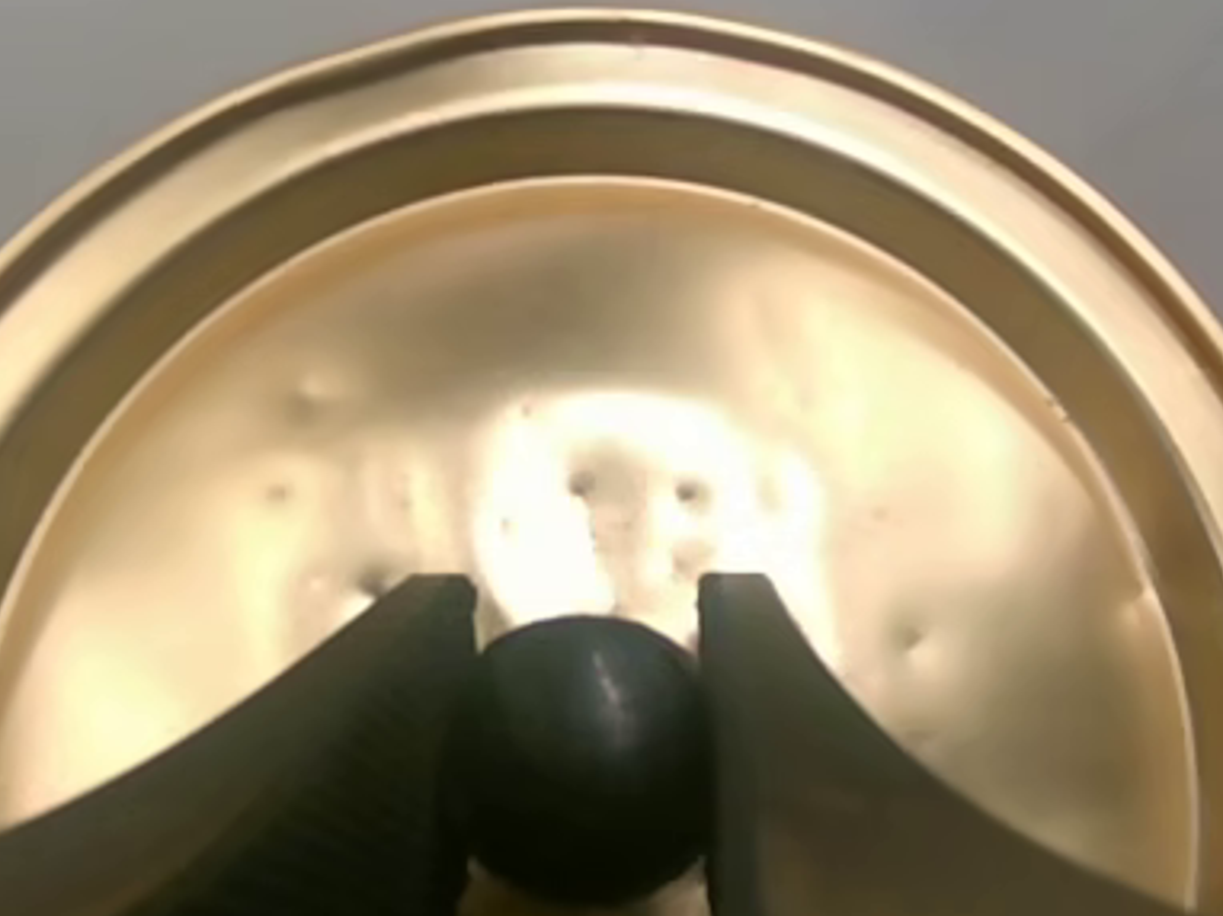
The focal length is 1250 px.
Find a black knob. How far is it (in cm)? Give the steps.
Pixel: (581, 779)
Opposite edges: (579, 619), (579, 901)
Apparent size = 901 - 619 = 282 px
Actual size: about 2.6 cm
Depth = focal length * actual size / apparent size = 1250 * 2.6 / 282 = 11.5 cm
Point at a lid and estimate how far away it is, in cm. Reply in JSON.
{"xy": [565, 309], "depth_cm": 14.9}
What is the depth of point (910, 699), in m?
0.141
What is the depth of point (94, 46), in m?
0.251
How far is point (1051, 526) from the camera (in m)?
0.146
